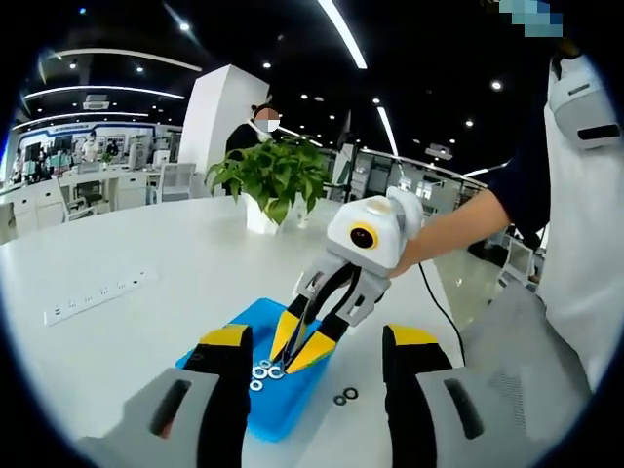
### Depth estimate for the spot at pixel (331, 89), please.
Depth: 127.1 in.

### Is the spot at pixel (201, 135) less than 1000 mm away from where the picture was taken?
no

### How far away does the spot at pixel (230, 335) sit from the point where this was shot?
Roughly 3.4 in.

